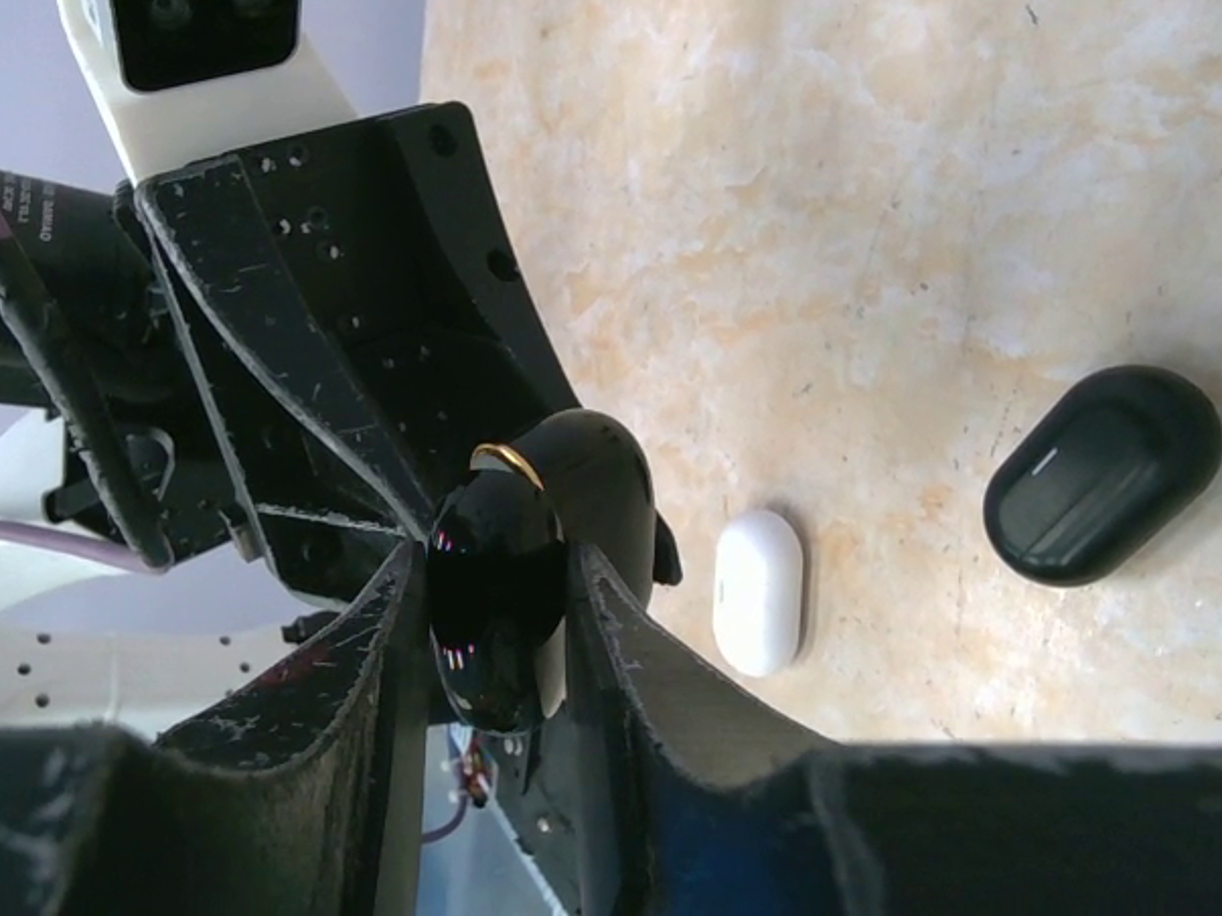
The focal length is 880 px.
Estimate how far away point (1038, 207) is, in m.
0.257
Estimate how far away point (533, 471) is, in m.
0.149
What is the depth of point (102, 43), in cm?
18.4
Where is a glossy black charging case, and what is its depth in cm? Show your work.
Position in the image: (1109, 469)
Edges: (1010, 566), (1192, 384)
Size in pixels = sqrt((1192 - 1010)^2 + (566 - 384)^2) = 257 px
True size ≈ 6.4 cm
Depth = focal length * true size / size in pixels = 880 * 6.4 / 257 = 21.9 cm
